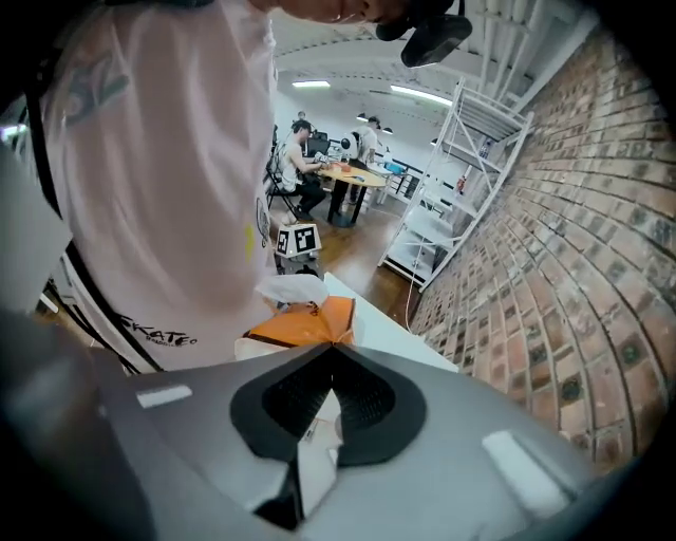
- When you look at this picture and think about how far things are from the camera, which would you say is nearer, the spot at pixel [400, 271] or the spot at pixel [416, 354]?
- The spot at pixel [416, 354].
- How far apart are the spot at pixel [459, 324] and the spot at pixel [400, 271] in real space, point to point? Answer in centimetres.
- 111.0cm.
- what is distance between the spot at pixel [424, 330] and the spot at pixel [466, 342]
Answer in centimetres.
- 51.1cm.
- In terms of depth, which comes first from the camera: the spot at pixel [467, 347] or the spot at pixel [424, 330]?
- The spot at pixel [467, 347].
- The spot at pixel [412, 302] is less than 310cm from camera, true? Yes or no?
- Yes.
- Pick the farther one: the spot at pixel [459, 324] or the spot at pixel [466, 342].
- The spot at pixel [459, 324].
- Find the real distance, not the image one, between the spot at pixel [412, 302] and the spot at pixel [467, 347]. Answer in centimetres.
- 108.4cm.
